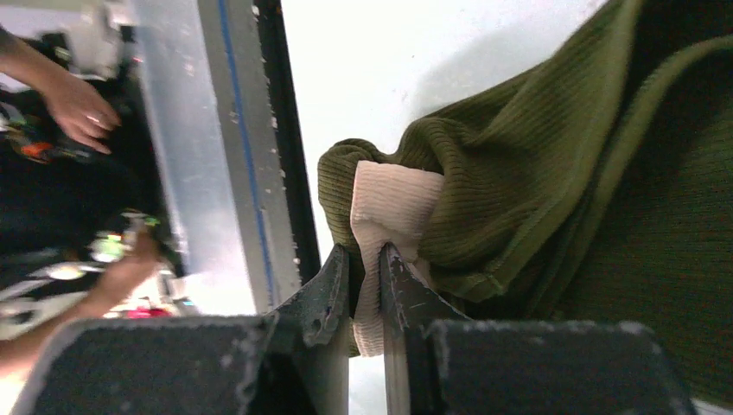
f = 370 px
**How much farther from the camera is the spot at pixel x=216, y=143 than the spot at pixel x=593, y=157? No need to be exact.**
around 29 cm

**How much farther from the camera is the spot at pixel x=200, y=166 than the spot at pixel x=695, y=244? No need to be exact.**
around 37 cm

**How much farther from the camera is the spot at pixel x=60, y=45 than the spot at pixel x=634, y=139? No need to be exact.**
around 74 cm

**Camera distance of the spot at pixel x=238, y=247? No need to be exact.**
around 40 cm

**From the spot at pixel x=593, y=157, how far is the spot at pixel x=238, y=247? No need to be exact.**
around 37 cm

